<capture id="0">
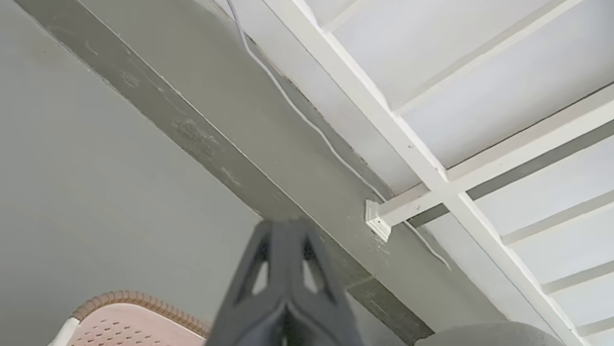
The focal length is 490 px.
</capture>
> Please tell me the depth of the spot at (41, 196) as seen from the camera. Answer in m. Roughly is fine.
Roughly 0.55 m
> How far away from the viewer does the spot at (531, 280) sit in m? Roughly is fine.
Roughly 1.08 m
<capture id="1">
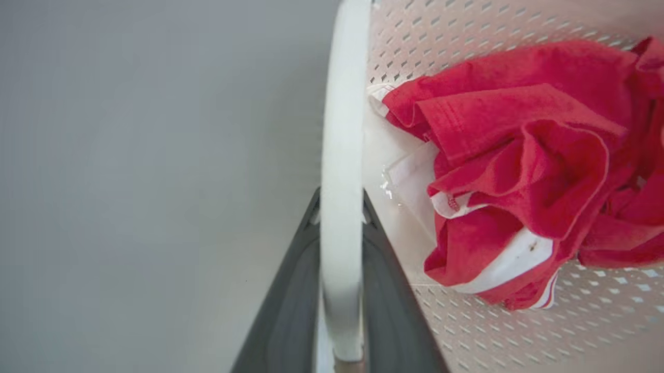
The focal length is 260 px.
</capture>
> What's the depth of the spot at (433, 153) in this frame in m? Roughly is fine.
Roughly 0.18 m
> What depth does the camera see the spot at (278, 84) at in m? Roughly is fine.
Roughly 0.21 m
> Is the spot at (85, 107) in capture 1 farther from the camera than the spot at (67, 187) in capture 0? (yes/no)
No
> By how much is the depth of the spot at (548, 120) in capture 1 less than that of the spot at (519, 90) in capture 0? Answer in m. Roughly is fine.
0.95 m
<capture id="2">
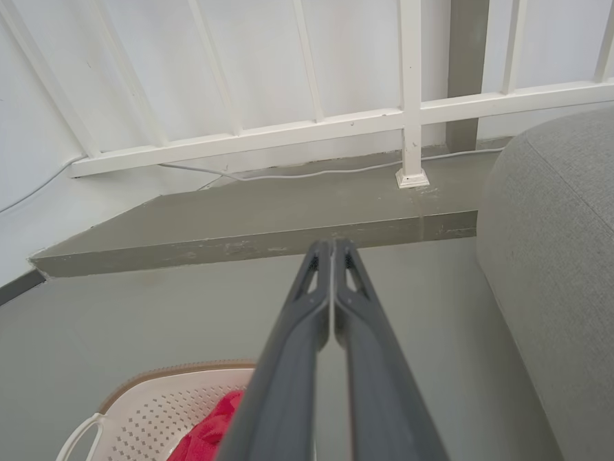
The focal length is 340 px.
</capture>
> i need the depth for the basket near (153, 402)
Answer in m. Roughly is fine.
Roughly 0.48 m
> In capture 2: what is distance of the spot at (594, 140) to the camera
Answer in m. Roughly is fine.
Roughly 0.35 m
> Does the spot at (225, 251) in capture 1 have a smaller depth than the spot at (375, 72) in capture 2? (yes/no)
Yes
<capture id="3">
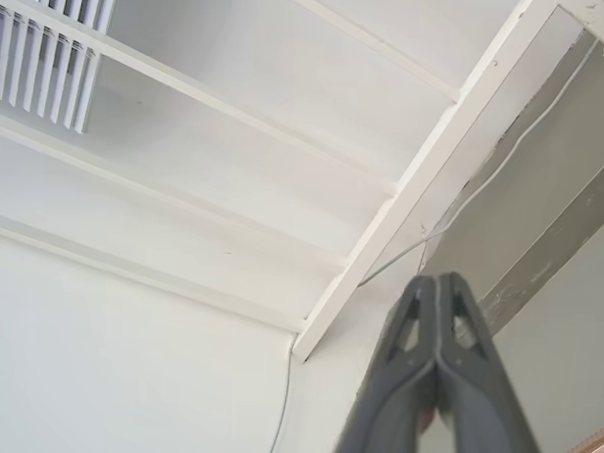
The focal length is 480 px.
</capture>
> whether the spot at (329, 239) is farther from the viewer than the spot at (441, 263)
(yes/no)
Yes
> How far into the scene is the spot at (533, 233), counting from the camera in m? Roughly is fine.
Roughly 0.70 m
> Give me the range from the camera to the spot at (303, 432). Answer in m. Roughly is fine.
Roughly 1.06 m
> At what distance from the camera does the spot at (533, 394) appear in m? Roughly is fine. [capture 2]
Roughly 0.46 m
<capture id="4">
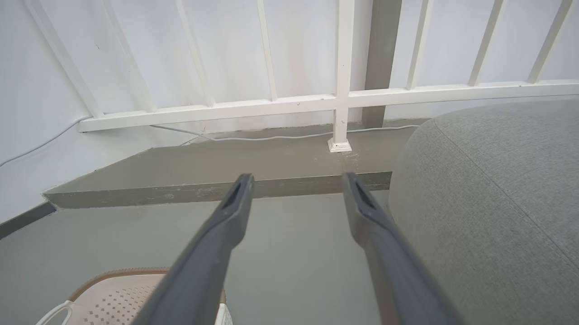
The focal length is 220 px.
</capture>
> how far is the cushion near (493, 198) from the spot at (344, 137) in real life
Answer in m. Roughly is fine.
Roughly 0.51 m
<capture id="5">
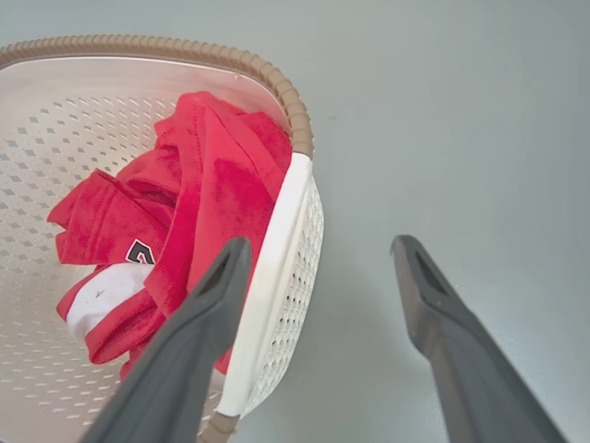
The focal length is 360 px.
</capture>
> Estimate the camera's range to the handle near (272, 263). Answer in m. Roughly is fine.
Roughly 0.15 m
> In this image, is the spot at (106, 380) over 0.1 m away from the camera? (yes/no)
Yes
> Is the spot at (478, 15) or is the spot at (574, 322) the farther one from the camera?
The spot at (478, 15)
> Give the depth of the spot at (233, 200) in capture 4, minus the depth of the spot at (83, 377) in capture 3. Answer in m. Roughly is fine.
-0.90 m
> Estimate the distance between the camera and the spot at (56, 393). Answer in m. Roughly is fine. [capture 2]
Roughly 0.64 m
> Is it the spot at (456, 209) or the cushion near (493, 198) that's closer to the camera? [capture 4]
The cushion near (493, 198)
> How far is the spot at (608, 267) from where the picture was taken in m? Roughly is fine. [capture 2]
Roughly 0.27 m
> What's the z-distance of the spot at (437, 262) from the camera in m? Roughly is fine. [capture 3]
Roughly 0.99 m
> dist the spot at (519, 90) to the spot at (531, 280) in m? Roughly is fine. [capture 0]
Roughly 0.41 m
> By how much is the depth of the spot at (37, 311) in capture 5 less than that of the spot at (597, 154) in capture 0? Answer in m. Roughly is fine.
0.80 m
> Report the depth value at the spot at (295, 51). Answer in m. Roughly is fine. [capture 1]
Roughly 0.21 m
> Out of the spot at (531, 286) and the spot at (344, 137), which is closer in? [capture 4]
The spot at (531, 286)
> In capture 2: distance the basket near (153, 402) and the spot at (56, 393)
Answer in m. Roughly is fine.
Roughly 0.32 m
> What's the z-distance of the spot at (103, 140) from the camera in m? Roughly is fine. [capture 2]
Roughly 0.89 m
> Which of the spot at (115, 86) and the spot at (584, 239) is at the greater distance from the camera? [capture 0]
The spot at (584, 239)
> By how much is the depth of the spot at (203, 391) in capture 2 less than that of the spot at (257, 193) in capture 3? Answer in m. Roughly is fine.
0.62 m
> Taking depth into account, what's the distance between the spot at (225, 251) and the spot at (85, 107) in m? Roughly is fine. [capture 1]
Roughly 0.15 m
